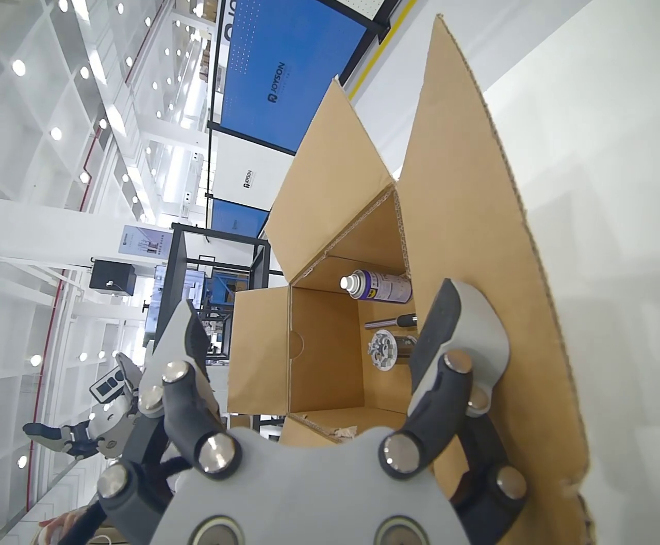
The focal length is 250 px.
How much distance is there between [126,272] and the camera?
11.314 feet

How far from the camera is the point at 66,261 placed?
305.2 centimetres

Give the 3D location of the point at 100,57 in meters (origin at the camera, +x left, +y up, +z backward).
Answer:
(3.180, 3.158, -3.112)

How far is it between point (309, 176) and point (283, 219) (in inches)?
4.73

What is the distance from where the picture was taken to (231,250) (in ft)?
13.40

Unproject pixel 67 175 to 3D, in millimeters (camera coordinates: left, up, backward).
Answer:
(3989, 1603, -3597)

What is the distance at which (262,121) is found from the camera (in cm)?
249.7

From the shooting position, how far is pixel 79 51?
3.11 metres

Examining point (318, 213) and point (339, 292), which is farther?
point (339, 292)

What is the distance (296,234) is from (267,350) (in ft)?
0.69

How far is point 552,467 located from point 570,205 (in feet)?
0.87

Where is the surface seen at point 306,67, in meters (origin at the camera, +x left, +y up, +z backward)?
(0.147, 1.841, -2.070)

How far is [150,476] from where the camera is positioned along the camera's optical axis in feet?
0.21

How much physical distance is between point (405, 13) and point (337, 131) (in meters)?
2.29

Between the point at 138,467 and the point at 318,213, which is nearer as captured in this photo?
the point at 138,467

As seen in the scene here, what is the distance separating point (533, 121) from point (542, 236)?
0.13 metres

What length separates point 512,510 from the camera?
57mm

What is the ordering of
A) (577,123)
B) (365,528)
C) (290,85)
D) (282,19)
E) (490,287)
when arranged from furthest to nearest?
1. (290,85)
2. (282,19)
3. (577,123)
4. (490,287)
5. (365,528)

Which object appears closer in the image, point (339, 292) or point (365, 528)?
point (365, 528)

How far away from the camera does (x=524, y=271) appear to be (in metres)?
0.08

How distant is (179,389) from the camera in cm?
7.4

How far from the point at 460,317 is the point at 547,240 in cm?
24.7

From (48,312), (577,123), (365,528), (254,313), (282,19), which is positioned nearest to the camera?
(365,528)
